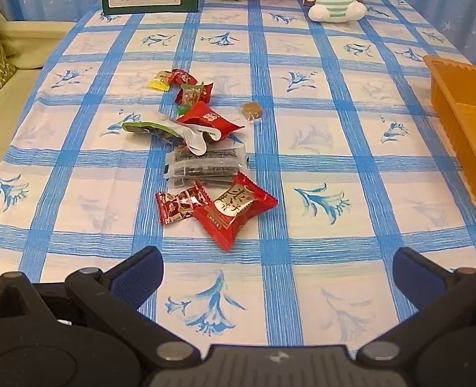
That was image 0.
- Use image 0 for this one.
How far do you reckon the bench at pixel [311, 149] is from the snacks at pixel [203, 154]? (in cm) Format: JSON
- {"answer_cm": 13.0}
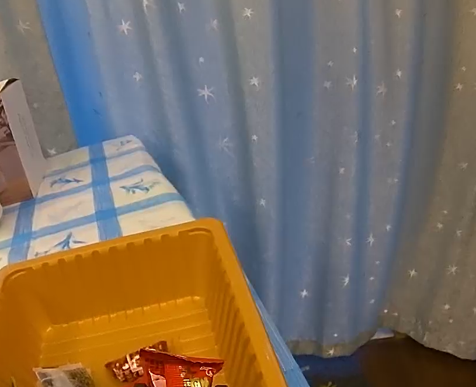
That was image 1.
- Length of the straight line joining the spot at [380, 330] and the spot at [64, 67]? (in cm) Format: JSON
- {"answer_cm": 111.4}
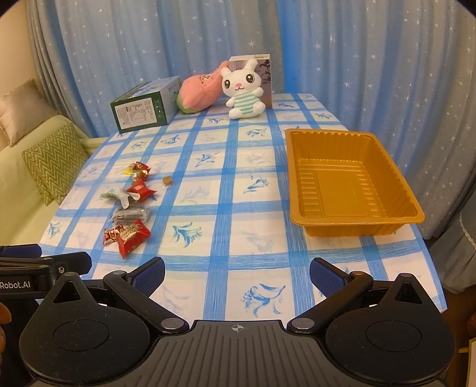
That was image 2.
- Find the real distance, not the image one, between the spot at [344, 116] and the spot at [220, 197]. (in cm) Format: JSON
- {"answer_cm": 74.9}
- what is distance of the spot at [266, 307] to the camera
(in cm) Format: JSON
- {"answer_cm": 26.5}
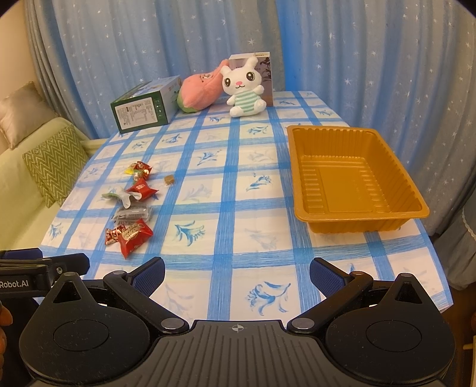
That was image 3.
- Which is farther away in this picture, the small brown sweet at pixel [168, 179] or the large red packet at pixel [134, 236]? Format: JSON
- {"answer": "small brown sweet"}
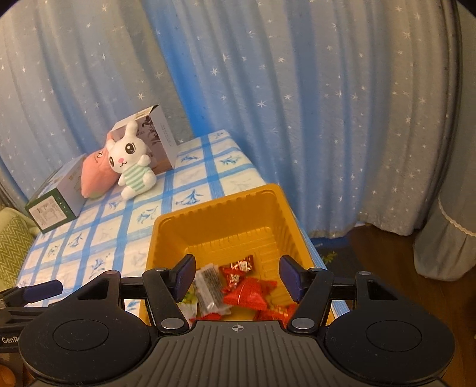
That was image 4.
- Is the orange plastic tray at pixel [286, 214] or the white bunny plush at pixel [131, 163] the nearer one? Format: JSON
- {"answer": "orange plastic tray"}
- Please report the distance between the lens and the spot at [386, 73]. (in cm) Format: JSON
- {"answer_cm": 59.9}
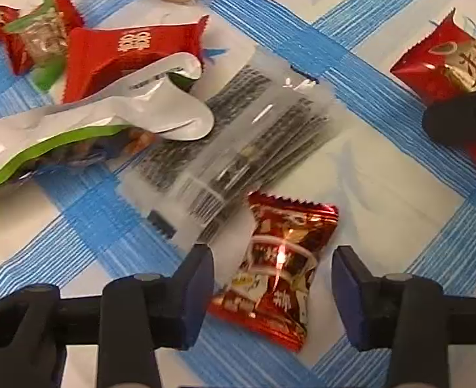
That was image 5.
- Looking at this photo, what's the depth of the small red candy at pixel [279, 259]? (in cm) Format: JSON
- {"answer_cm": 16.4}
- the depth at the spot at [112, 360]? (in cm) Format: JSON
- {"answer_cm": 7.4}
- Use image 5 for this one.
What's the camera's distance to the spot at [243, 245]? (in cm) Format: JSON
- {"answer_cm": 18.3}
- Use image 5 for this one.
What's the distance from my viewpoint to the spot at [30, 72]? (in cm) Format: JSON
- {"answer_cm": 23.6}
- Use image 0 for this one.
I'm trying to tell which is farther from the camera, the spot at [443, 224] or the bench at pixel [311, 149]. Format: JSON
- {"answer": "bench at pixel [311, 149]"}
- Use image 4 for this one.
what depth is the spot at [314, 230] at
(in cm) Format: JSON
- {"answer_cm": 111.5}
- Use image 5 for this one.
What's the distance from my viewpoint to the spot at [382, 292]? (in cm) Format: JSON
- {"answer_cm": 10.1}
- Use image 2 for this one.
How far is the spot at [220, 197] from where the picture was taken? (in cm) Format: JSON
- {"answer_cm": 42.3}
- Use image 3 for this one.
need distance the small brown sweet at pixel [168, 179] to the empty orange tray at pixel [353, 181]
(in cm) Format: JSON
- {"answer_cm": 38.2}
